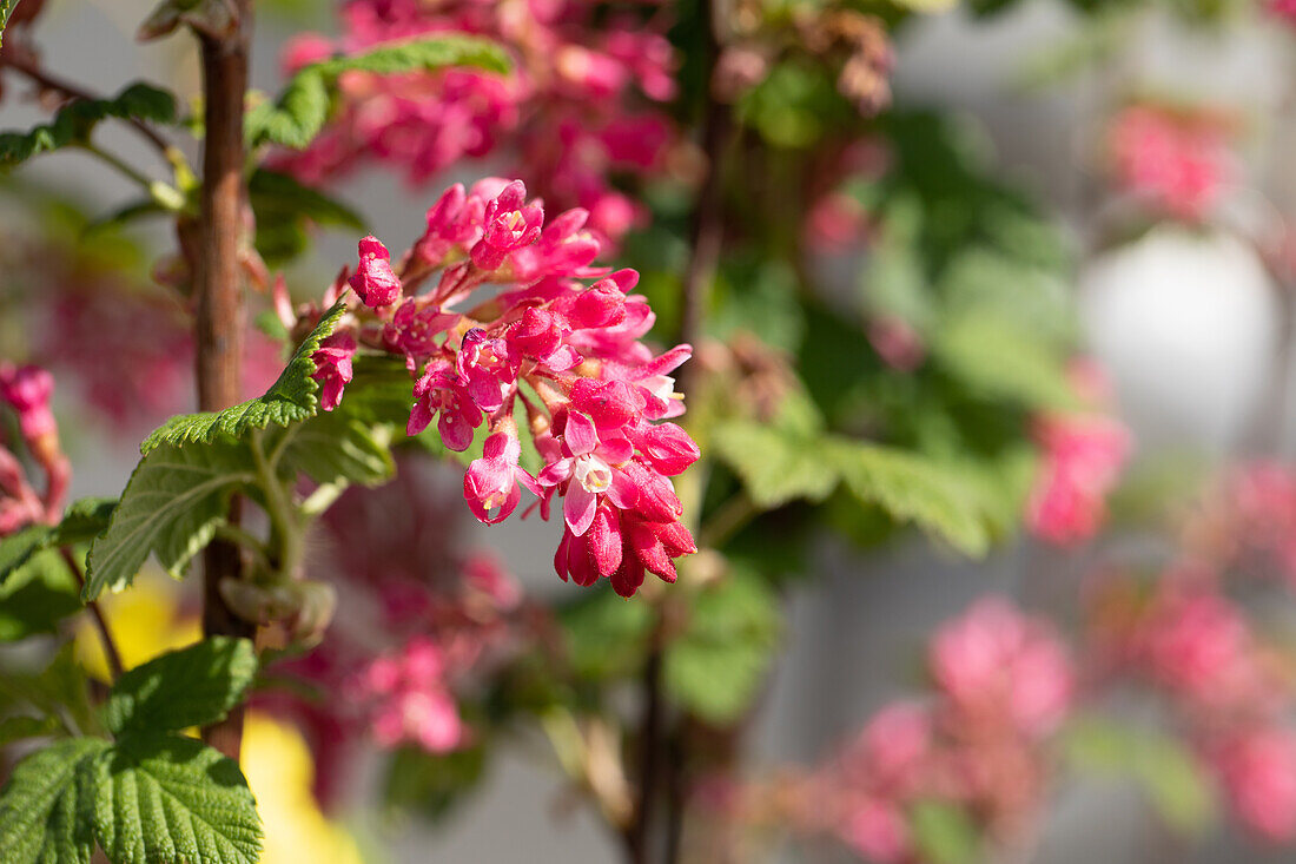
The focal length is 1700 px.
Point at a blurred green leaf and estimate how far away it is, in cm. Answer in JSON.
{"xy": [183, 687], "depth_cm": 21.5}
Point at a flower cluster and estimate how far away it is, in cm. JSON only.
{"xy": [530, 370], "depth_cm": 19.8}
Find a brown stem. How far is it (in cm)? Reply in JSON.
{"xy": [96, 615], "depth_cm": 23.2}
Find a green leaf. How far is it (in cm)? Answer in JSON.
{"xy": [381, 61], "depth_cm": 23.2}
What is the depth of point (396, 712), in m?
0.32
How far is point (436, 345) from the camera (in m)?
0.20
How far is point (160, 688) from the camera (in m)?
0.22
